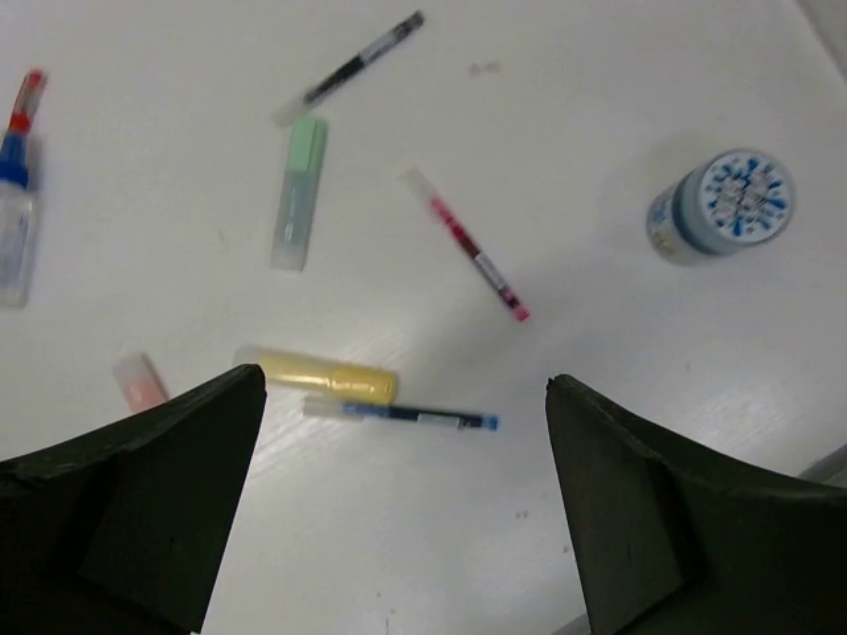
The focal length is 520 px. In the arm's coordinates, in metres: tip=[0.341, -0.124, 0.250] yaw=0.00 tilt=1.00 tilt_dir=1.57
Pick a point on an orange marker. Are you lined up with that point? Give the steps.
Orange marker: pixel (139, 382)
Where the gripper would land, going straight down: (414, 383)
Offset right in the image ≈ -0.200 m
Offset up in the image ≈ -0.002 m
Image right, in the arm's axes = (cos(yaw), sin(yaw)) = (cos(0.00), sin(0.00)) = (1.000, 0.000)
Image up, in the arm's axes = (-sin(yaw), cos(yaw)) = (0.000, 1.000)
Move = offset right · image right + offset up · image up = -0.200 · (1.000, 0.000) + (-0.002) · (0.000, 1.000) = (-0.200, -0.002) m
New position = tip + move = (0.341, -0.124) + (-0.200, -0.002) = (0.141, -0.126) m
Length of the move = √((-0.200)² + (-0.002)²) = 0.200 m
Lined up (within 0.02 m)? 0.200 ≥ 0.02, so no
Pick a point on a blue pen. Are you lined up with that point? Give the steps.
Blue pen: pixel (404, 416)
Where the gripper would land, going straight down: (414, 383)
Offset right in the image ≈ -0.007 m
Offset up in the image ≈ -0.023 m
Image right, in the arm's axes = (cos(yaw), sin(yaw)) = (cos(0.00), sin(0.00)) = (1.000, 0.000)
Image up, in the arm's axes = (-sin(yaw), cos(yaw)) = (0.000, 1.000)
Move = offset right · image right + offset up · image up = -0.007 · (1.000, 0.000) + (-0.023) · (0.000, 1.000) = (-0.007, -0.023) m
New position = tip + move = (0.341, -0.124) + (-0.007, -0.023) = (0.334, -0.147) m
Length of the move = √((-0.007)² + (-0.023)²) = 0.024 m
Lined up (within 0.02 m)? 0.024 ≥ 0.02, so no
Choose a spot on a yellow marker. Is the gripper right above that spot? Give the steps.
Yellow marker: pixel (318, 373)
Where the gripper would land, going straight down: (414, 383)
Offset right in the image ≈ -0.069 m
Offset up in the image ≈ 0.007 m
Image right, in the arm's axes = (cos(yaw), sin(yaw)) = (cos(0.00), sin(0.00)) = (1.000, 0.000)
Image up, in the arm's axes = (-sin(yaw), cos(yaw)) = (0.000, 1.000)
Move = offset right · image right + offset up · image up = -0.069 · (1.000, 0.000) + 0.007 · (0.000, 1.000) = (-0.069, 0.007) m
New position = tip + move = (0.341, -0.124) + (-0.069, 0.007) = (0.272, -0.117) m
Length of the move = √((-0.069)² + 0.007²) = 0.069 m
Lined up (within 0.02 m)? 0.069 ≥ 0.02, so no
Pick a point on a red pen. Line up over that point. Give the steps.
Red pen: pixel (467, 244)
Where the gripper would land, going straight down: (414, 383)
Offset right in the image ≈ 0.039 m
Offset up in the image ≈ 0.104 m
Image right, in the arm's axes = (cos(yaw), sin(yaw)) = (cos(0.00), sin(0.00)) = (1.000, 0.000)
Image up, in the arm's axes = (-sin(yaw), cos(yaw)) = (0.000, 1.000)
Move = offset right · image right + offset up · image up = 0.039 · (1.000, 0.000) + 0.104 · (0.000, 1.000) = (0.039, 0.104) m
New position = tip + move = (0.341, -0.124) + (0.039, 0.104) = (0.380, -0.020) m
Length of the move = √(0.039² + 0.104²) = 0.111 m
Lined up to begin with (within 0.02 m)? 0.111 ≥ 0.02, so no
